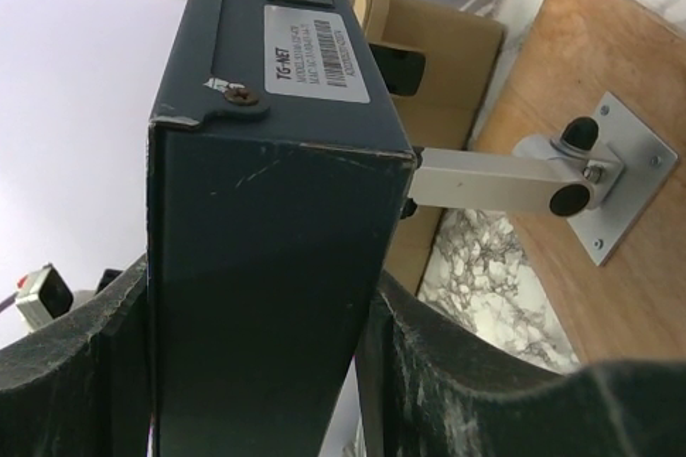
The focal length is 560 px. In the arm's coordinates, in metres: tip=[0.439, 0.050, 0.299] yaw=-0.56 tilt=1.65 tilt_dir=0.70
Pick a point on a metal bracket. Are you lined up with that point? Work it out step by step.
Metal bracket: pixel (649, 160)
Spot straight below the gripper: right of the picture
Offset right in the picture ≈ -0.022 m
Offset up in the picture ≈ 0.218 m
Picture right, in the arm's axes = (cos(yaw), sin(yaw)) = (cos(-0.56), sin(-0.56)) = (0.847, -0.531)
Picture up, in the arm's axes = (-sin(yaw), cos(yaw)) = (0.531, 0.847)
Move = offset right × picture right + offset up × picture up = -0.022 × (0.847, -0.531) + 0.218 × (0.531, 0.847) = (0.097, 0.196) m
Goal = tip + move = (0.439, 0.050) + (0.097, 0.196) = (0.536, 0.246) m
Distance to move = √(0.097² + 0.196²) = 0.219 m
Lined up (within 0.02 m)? 0.219 ≥ 0.02, so no
